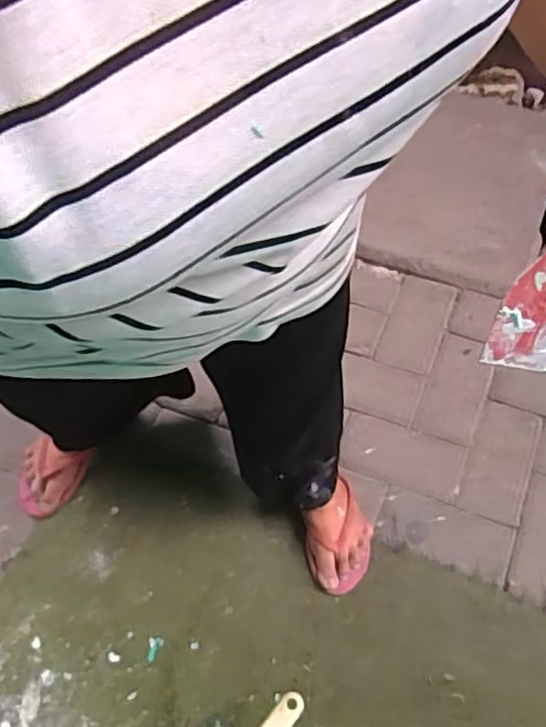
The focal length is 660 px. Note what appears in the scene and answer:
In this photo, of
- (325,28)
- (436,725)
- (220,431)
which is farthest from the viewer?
(220,431)

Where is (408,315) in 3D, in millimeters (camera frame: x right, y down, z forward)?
(262, -91, 1269)

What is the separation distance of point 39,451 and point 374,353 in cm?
61.2

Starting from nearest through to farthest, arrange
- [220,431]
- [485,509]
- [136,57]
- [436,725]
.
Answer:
[136,57] < [436,725] < [485,509] < [220,431]

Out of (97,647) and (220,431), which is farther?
(220,431)

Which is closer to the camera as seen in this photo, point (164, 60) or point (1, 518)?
point (164, 60)

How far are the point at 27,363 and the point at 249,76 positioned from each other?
0.424m

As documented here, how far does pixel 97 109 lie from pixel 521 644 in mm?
1001

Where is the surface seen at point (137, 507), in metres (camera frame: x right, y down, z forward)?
(-0.221, 0.237, 1.102)

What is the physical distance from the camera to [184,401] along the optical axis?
1.200 meters

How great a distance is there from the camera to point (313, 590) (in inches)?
39.62

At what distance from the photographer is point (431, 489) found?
43.03 inches

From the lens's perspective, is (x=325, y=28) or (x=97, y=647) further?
(x=97, y=647)

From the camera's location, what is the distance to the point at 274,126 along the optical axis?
0.689 ft

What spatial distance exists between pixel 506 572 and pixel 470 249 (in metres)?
0.641

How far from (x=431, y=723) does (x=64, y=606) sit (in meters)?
0.566

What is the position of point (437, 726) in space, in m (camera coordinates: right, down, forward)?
(0.229, 0.505, 0.906)

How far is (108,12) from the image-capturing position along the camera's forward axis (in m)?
0.170

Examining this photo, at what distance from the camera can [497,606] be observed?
38.70 inches

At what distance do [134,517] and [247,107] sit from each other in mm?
970

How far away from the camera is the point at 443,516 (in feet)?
3.484

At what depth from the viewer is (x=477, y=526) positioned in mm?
1049

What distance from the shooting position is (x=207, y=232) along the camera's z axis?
21.9cm
